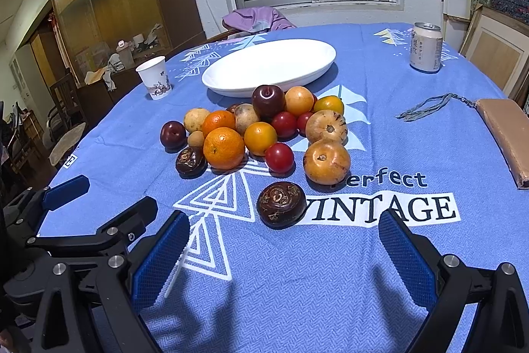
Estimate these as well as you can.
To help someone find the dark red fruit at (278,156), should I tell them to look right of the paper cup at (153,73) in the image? yes
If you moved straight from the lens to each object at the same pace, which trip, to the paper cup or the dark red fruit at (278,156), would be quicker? the dark red fruit
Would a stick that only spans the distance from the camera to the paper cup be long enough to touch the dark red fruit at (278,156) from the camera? yes
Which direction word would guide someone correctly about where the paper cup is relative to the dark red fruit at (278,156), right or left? left
